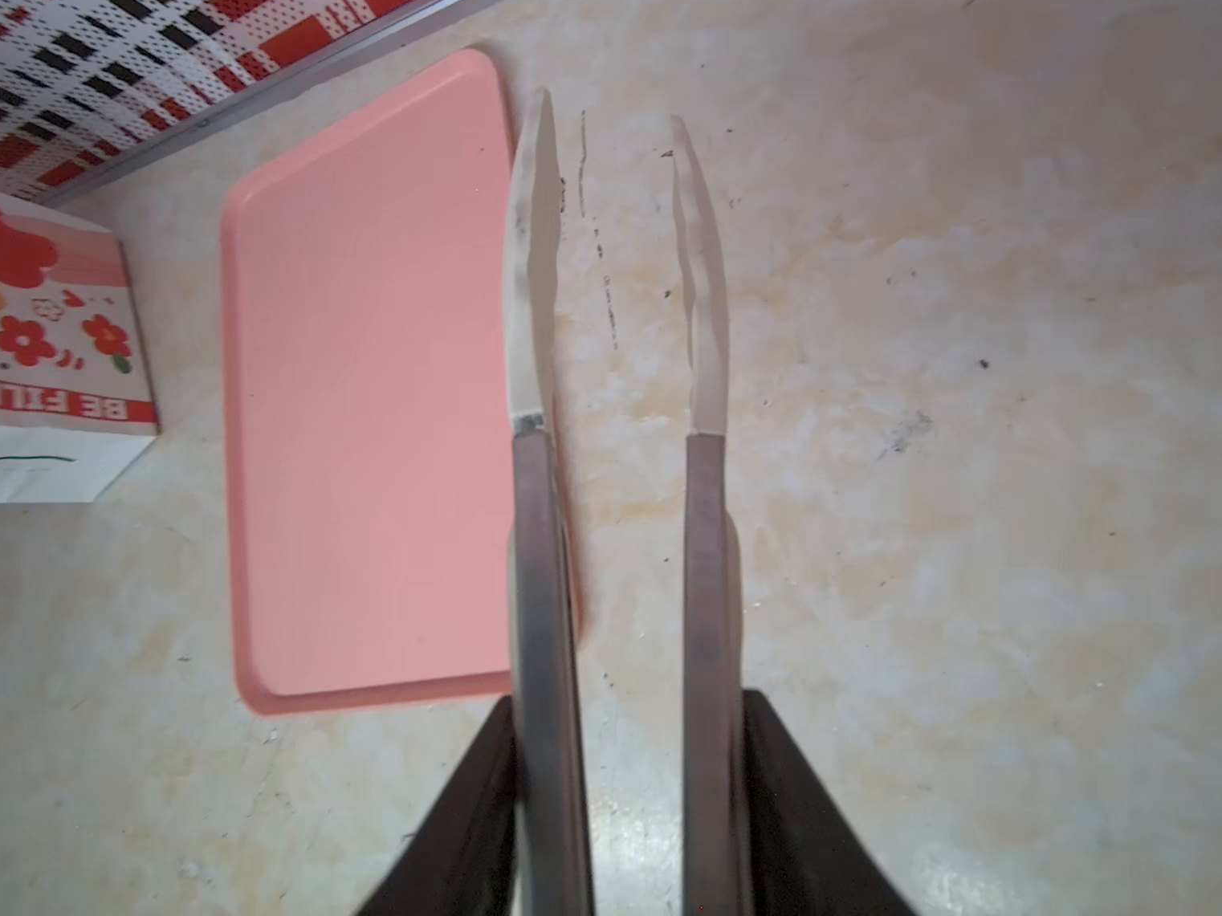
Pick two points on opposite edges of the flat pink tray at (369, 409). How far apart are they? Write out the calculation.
Actual size ≈ 38.5 cm
Edges: (367, 105), (367, 706)
Size in the image = 706 − 105 = 601 px
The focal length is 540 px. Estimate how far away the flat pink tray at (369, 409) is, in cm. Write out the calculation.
Distance from the camera = focal length × actual size / size in the image = 540 × 38.5 / 601 = 34.6 cm
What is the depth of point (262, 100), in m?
0.469
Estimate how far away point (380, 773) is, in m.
0.332
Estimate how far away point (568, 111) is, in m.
0.337
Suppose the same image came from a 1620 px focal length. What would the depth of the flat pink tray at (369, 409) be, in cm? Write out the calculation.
Distance from the camera = focal length × actual size / size in the image = 1620 × 38.5 / 601 = 103.8 cm
